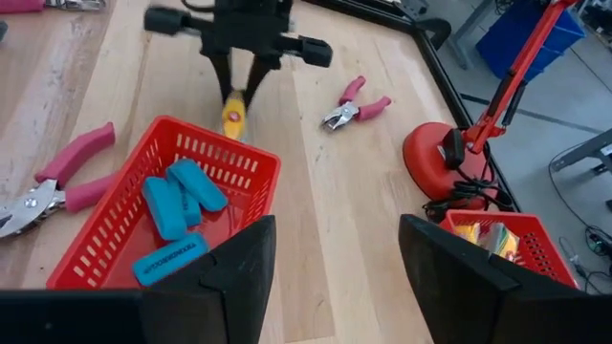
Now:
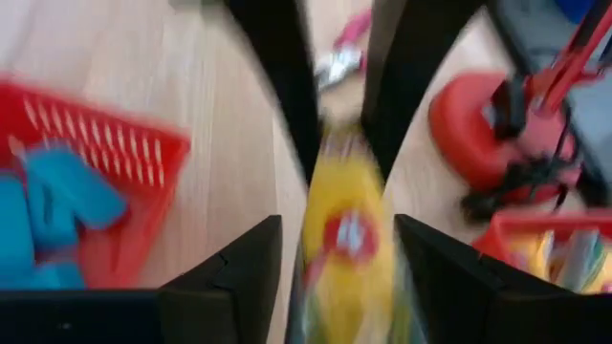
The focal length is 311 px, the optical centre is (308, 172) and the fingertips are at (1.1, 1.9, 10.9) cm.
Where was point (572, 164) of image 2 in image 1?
[492, 184]
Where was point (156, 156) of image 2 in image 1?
[251, 169]
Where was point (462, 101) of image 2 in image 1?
[424, 143]
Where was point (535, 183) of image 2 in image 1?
[470, 196]
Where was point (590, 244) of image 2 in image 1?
[499, 230]
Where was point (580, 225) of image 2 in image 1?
[496, 219]
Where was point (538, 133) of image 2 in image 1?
[471, 164]
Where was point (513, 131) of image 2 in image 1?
[456, 163]
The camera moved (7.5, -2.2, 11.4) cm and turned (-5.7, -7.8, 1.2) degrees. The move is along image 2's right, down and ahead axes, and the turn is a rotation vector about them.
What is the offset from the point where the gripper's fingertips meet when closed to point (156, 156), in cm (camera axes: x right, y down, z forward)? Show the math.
Same point in image 1: (251, 169)
Lens distortion: small
Without the rotation = (251, 169) rotated by (5.7, 7.8, -1.2) degrees = (293, 139)
Parallax in x = 293 - 156 = 137 px
Pixels from centre = 293 - 308 = -15 px
Depth = (focal length · move right - pixels from centre · move ahead) / parallax = (311 · 7.5 - (-15) · 11.4) / 137 = (2332.5 - (-171)) / 137 = 2503.5 / 137 = 18.3 cm
Right of the camera = (x - centre x) · depth / focal length = (156 - 308) · 18.3 / 311 = -8.9 cm
Down from the camera = (y - centre y) · depth / focal length = (156 - 172) · 18.3 / 311 = -0.9 cm
Offset = (right, down, depth) - fingertips = (-8.9, -0.9, 18.3) - (1.1, 1.9, 10.9) = (-10.0, -2.8, 7.4) cm
Would closing now pinch that exact spot? no
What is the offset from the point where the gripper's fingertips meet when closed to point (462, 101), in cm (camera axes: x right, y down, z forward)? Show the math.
Same point in image 1: (424, 143)
Lens distortion: small
Without the rotation = (424, 143) rotated by (5.7, 7.8, -1.2) degrees = (476, 105)
Parallax in x = 476 - 462 = 14 px
Pixels from centre = 476 - 308 = 168 px
Depth = (focal length · move right - pixels from centre · move ahead) / parallax = (311 · 7.5 - 168 · 11.4) / 14 = (2332.5 - 1915.2) / 14 = 417.3 / 14 = 29.8 cm
Right of the camera = (x - centre x) · depth / focal length = (462 - 308) · 29.8 / 311 = 14.8 cm
Down from the camera = (y - centre y) · depth / focal length = (101 - 172) · 29.8 / 311 = -6.8 cm
Offset = (right, down, depth) - fingertips = (14.8, -6.8, 29.8) - (1.1, 1.9, 10.9) = (13.7, -8.7, 18.9) cm
Would closing now pinch that exact spot? no
